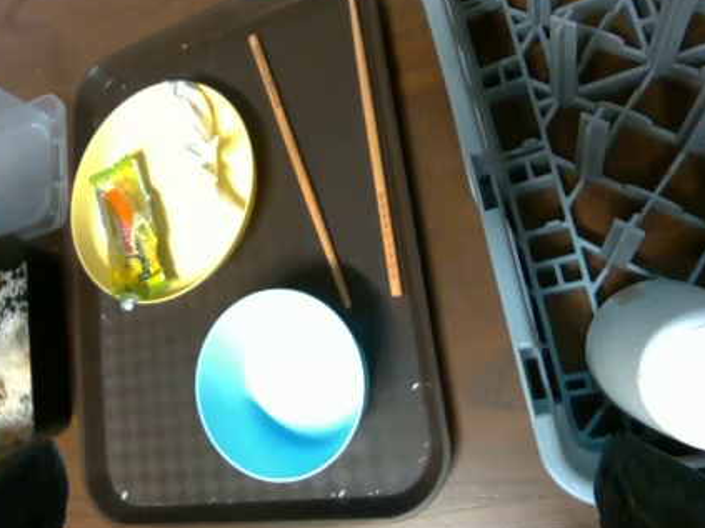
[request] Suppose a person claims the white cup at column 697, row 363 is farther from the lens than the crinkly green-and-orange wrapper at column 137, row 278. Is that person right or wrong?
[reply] wrong
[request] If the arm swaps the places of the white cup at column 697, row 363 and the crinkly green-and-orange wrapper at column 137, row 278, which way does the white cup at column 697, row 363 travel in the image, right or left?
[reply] left
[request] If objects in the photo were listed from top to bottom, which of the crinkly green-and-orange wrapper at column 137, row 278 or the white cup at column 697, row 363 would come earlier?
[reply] the crinkly green-and-orange wrapper
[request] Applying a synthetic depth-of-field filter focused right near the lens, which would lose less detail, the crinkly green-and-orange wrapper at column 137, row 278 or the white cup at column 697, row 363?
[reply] the white cup
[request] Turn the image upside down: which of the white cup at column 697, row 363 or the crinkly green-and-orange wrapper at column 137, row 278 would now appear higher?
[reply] the white cup
